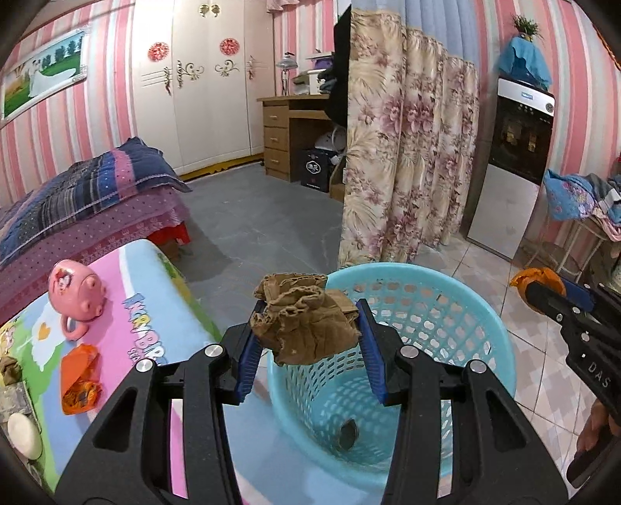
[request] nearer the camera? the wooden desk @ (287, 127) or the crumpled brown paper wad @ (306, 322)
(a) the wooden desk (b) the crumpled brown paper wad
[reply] (b) the crumpled brown paper wad
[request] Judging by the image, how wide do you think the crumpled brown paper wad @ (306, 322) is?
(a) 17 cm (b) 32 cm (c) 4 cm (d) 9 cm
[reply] (c) 4 cm
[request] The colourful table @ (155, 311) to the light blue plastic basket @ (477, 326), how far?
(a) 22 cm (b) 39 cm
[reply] (b) 39 cm
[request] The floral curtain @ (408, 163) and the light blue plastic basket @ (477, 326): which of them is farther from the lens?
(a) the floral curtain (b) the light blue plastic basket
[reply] (a) the floral curtain
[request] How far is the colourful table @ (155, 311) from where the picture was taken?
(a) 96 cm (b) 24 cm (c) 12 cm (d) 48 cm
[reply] (b) 24 cm
